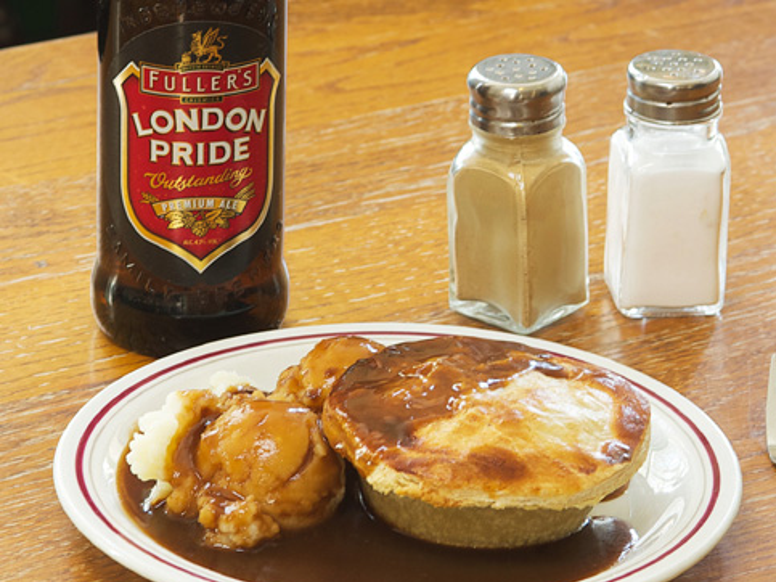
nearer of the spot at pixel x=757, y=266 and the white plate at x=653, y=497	The white plate at x=653, y=497
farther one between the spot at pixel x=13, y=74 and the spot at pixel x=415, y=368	The spot at pixel x=13, y=74
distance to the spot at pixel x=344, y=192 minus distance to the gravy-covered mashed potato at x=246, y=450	28.1 cm
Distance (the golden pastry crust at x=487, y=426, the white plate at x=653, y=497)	7.9 cm
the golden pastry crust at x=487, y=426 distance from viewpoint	66.3 cm
